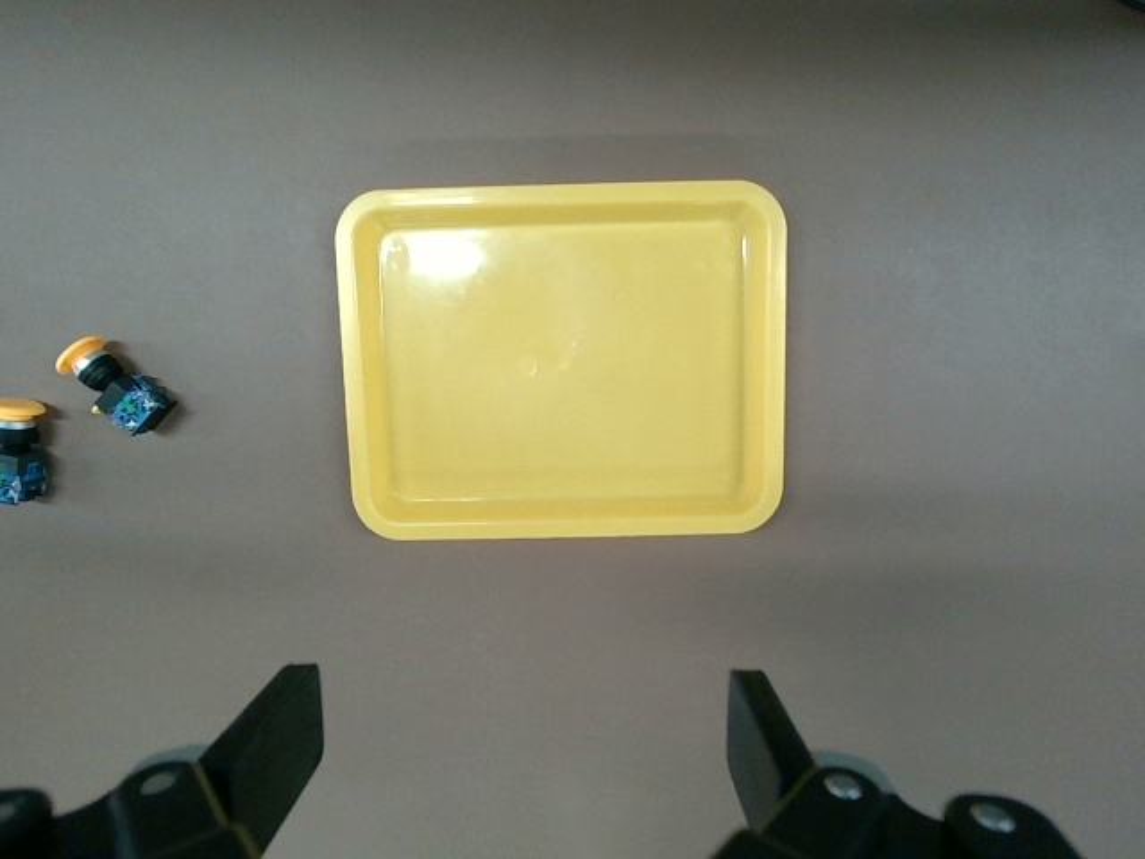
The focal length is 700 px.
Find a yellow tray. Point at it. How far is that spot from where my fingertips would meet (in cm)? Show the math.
Where the fingertips would meet: pixel (531, 684), depth ~ 16.4 cm
Yellow tray: pixel (562, 349), depth ~ 54.7 cm
Ahead = object depth - fingertip depth = 54.7 - 16.4 = 38.3 cm
Right of the fingertips ~ -0.1 cm
Down from the fingertips ~ -12.5 cm
Total distance = sqrt(ahead**2 + right**2 + down**2) = sqrt(38.3**2 + (-0.1)**2 + (-12.5)**2) = 40.3 cm
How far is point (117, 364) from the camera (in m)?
0.538
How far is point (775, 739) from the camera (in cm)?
11.8
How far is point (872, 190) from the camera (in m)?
0.529
